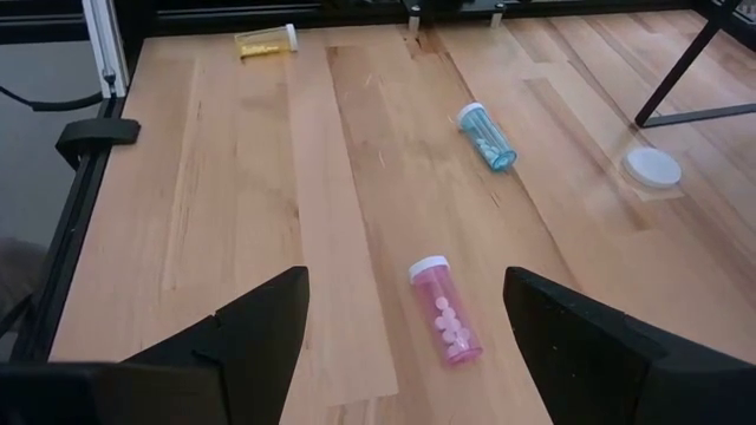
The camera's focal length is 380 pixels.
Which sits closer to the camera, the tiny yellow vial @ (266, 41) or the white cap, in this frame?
The white cap.
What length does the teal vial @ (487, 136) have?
About 67 mm.
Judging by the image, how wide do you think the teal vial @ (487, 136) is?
About 26 mm.
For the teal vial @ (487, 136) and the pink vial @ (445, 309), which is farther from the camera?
The teal vial.
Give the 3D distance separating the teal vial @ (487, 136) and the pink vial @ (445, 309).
About 165 mm.
